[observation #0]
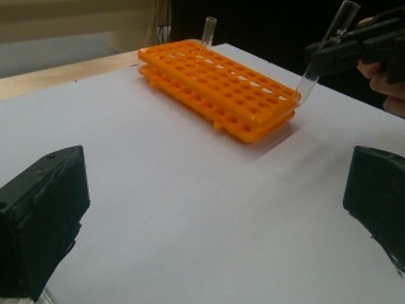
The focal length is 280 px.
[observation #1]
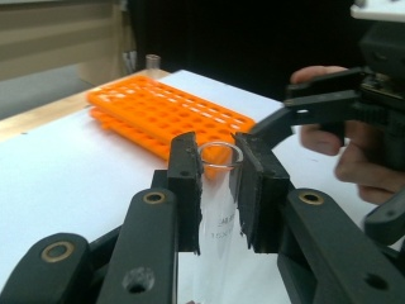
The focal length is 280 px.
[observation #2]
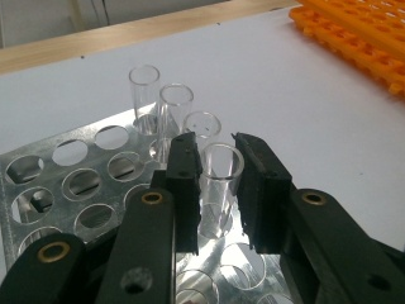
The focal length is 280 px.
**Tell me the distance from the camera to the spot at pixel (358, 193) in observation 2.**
9.1 in.

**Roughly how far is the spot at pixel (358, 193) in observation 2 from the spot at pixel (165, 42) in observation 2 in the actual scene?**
I get 11.2 in.

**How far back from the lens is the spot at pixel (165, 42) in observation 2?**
The camera is 14.3 in from the spot at pixel (165, 42) in observation 2.

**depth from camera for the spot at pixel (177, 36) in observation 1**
About 55.4 in.

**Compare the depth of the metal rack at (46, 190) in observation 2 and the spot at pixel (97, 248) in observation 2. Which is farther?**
The metal rack at (46, 190) in observation 2 is the more distant one.

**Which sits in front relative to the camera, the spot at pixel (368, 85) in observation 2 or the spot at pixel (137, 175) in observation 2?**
the spot at pixel (137, 175) in observation 2

